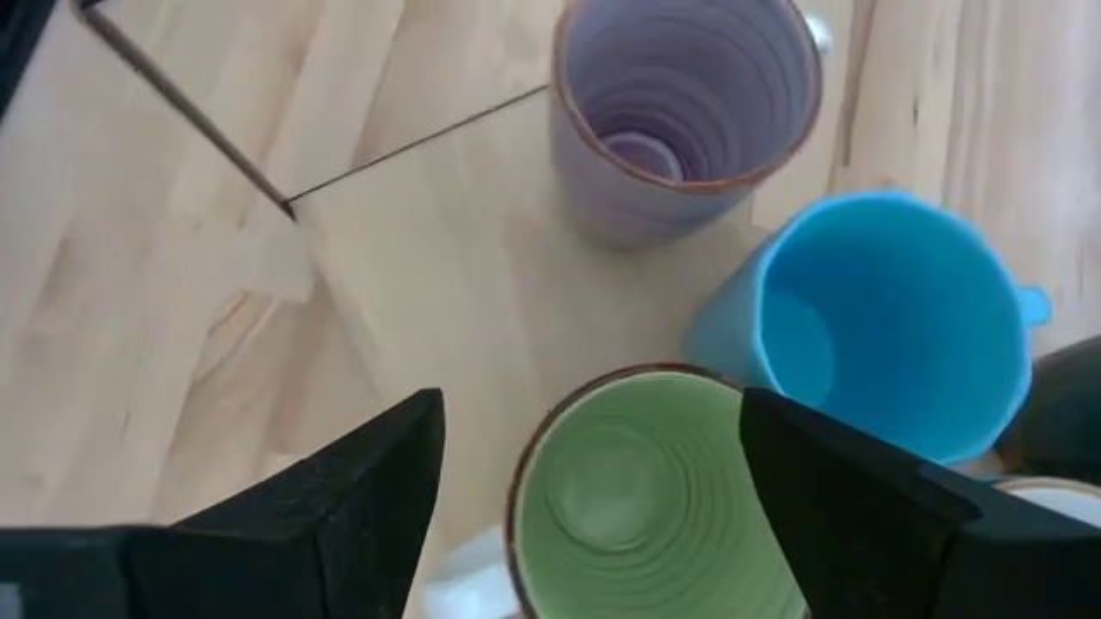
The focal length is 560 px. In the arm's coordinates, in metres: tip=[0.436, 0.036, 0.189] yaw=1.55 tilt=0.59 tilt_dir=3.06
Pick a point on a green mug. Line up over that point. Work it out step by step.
Green mug: at (645, 499)
Where the gripper would land: (578, 417)
Offset right in the picture ≈ 0.040 m
Offset up in the picture ≈ -0.031 m
Picture right, in the arm's axes = (cos(yaw), sin(yaw)) = (cos(1.55), sin(1.55)) = (0.021, 1.000)
Picture up, in the arm's axes = (-sin(yaw), cos(yaw)) = (-1.000, 0.021)
Move = offset right × picture right + offset up × picture up = 0.040 × (0.021, 1.000) + (-0.031) × (-1.000, 0.021) = (0.032, 0.039) m
Goal = tip + move = (0.436, 0.036) + (0.032, 0.039) = (0.468, 0.075) m
Length of the move = √(0.032² + 0.039²) = 0.050 m
Lined up to begin with (within 0.02 m)? 0.050 ≥ 0.02, so no
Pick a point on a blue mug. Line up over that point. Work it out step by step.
Blue mug: at (878, 327)
Where the gripper would land: (578, 417)
Offset right in the picture ≈ 0.129 m
Offset up in the picture ≈ 0.040 m
Picture right, in the arm's axes = (cos(yaw), sin(yaw)) = (cos(1.55), sin(1.55)) = (0.021, 1.000)
Picture up, in the arm's axes = (-sin(yaw), cos(yaw)) = (-1.000, 0.021)
Move = offset right × picture right + offset up × picture up = 0.129 × (0.021, 1.000) + 0.040 × (-1.000, 0.021) = (-0.037, 0.130) m
Goal = tip + move = (0.436, 0.036) + (-0.037, 0.130) = (0.399, 0.166) m
Length of the move = √((-0.037)² + 0.130²) = 0.135 m
Lined up to begin with (within 0.02 m)? 0.135 ≥ 0.02, so no
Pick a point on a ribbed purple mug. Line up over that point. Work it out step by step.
Ribbed purple mug: at (690, 112)
Where the gripper would land: (578, 417)
Offset right in the picture ≈ 0.056 m
Offset up in the picture ≈ 0.135 m
Picture right, in the arm's axes = (cos(yaw), sin(yaw)) = (cos(1.55), sin(1.55)) = (0.021, 1.000)
Picture up, in the arm's axes = (-sin(yaw), cos(yaw)) = (-1.000, 0.021)
Move = offset right × picture right + offset up × picture up = 0.056 × (0.021, 1.000) + 0.135 × (-1.000, 0.021) = (-0.134, 0.059) m
Goal = tip + move = (0.436, 0.036) + (-0.134, 0.059) = (0.302, 0.095) m
Length of the move = √((-0.134)² + 0.059²) = 0.146 m
Lined up to begin with (within 0.02 m)? 0.146 ≥ 0.02, so no
